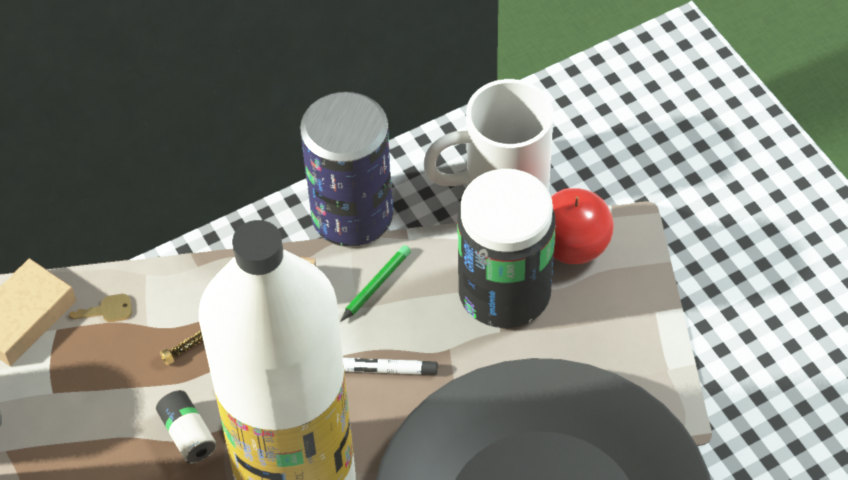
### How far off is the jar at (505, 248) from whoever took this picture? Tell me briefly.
1.40 meters, roughly.

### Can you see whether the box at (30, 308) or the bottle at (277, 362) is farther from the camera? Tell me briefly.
The box, by depth.

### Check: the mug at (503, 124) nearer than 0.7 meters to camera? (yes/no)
no

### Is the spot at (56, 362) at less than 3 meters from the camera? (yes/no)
yes

